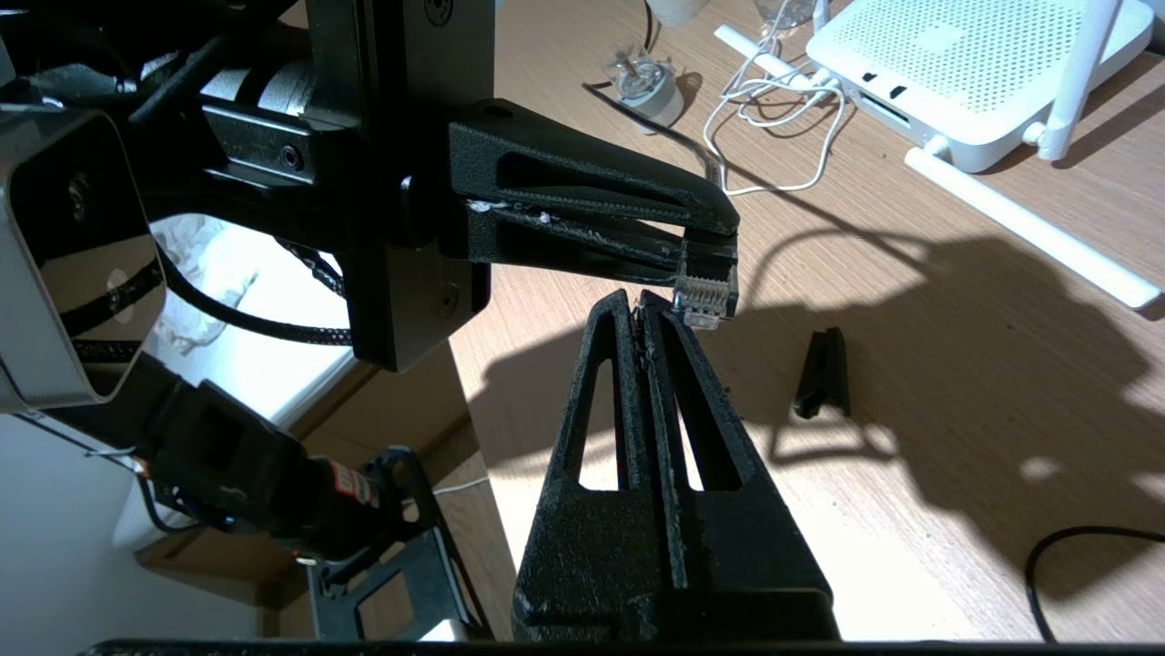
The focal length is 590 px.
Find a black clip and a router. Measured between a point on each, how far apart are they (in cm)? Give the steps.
Black clip: at (823, 371), depth: about 36.4 cm
Router: at (974, 83), depth: about 35.3 cm
Gap across the image: about 19.7 cm
Depth gap = 36.4 - 35.3 = 1.1 cm
Total distance = sqrt(gap across the image^2 + depth gap^2) = sqrt(19.7^2 + 1.1^2) = 19.7 cm
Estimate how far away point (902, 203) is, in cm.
38.7
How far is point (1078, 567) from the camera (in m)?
0.26
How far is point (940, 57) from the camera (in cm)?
37.2
